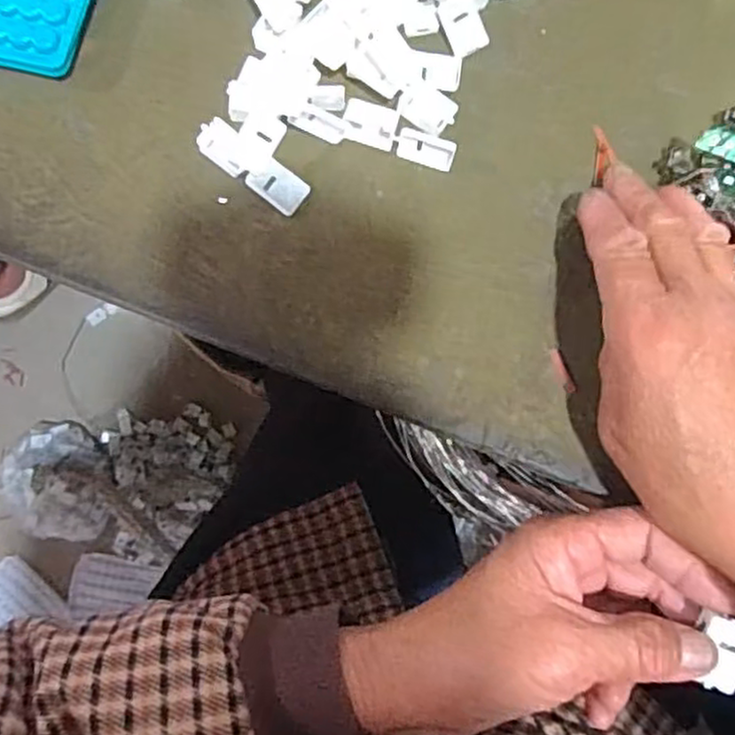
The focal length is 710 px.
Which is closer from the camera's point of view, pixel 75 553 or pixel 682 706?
pixel 682 706

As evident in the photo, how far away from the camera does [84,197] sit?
32.9 cm

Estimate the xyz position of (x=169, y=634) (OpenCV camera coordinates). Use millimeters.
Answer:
(-77, 102, 277)

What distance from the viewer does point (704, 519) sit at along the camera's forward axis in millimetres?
252

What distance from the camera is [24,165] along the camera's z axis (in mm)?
331

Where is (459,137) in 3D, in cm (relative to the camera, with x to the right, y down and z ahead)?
(4.4, -11.1, 33.8)

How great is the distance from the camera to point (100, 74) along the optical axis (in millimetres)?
338

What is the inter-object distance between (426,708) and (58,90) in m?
0.317

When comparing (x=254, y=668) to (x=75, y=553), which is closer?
(x=254, y=668)

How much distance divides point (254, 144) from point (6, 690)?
24.5 cm

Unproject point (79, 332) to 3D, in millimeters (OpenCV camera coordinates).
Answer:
(-419, -54, 1019)

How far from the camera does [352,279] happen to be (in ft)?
1.078

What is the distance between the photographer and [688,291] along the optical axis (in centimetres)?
26.7

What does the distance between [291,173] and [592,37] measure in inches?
6.63

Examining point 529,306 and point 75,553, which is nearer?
point 529,306

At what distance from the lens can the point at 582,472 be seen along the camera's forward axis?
1.039ft

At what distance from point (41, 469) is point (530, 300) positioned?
2.583ft

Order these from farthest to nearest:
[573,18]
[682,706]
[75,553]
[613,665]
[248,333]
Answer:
[75,553] > [682,706] > [573,18] > [248,333] > [613,665]

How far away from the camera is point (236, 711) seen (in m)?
0.263

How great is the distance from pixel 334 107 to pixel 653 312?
17.0cm

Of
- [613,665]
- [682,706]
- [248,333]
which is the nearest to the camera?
[613,665]

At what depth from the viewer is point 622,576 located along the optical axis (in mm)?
303

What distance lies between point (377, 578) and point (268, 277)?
0.211m
